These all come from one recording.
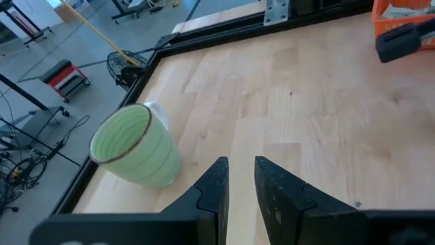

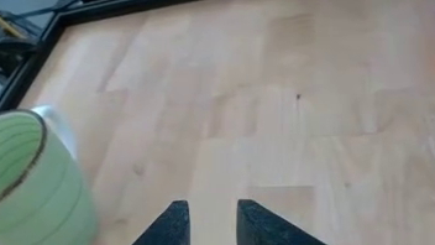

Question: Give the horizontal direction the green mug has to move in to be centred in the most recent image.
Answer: right

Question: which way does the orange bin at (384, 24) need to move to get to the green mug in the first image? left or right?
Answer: left

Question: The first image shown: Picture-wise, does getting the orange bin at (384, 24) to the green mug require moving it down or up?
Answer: down

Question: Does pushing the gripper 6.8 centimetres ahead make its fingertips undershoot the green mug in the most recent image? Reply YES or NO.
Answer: YES

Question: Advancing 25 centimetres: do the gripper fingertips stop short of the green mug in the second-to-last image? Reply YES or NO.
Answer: NO

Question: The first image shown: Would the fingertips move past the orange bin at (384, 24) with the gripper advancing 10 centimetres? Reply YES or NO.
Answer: NO

